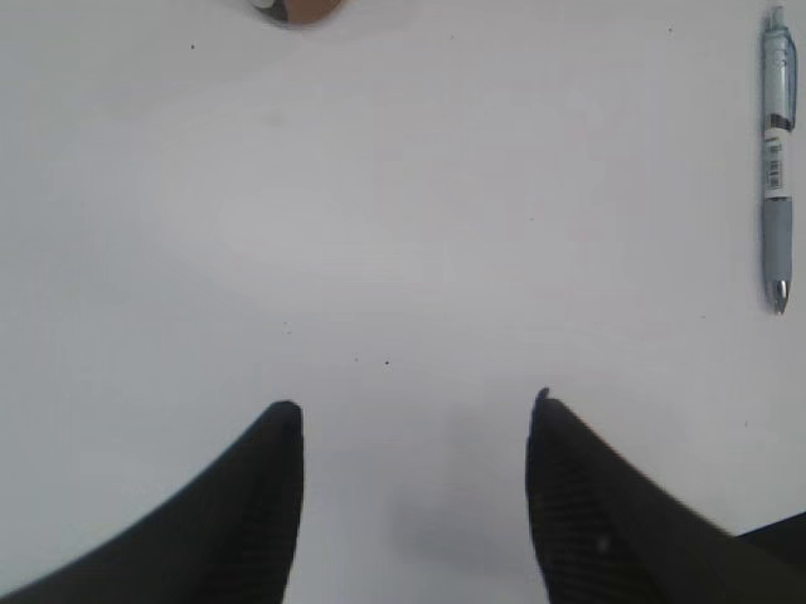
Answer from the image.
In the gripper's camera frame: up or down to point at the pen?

up

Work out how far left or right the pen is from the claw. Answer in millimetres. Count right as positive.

179

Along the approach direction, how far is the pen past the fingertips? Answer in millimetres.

224

